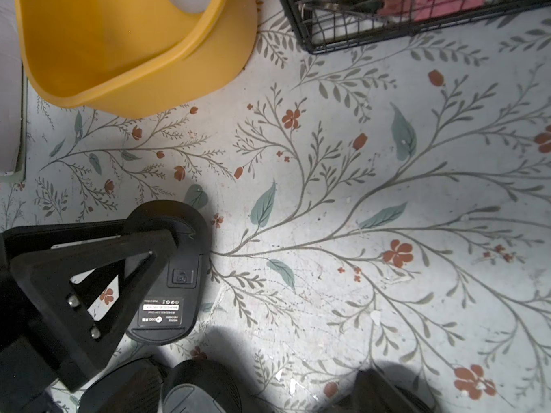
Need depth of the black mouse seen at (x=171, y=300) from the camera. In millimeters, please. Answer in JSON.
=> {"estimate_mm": 193}
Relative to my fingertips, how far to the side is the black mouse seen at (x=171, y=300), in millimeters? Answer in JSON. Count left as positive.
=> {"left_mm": 63}
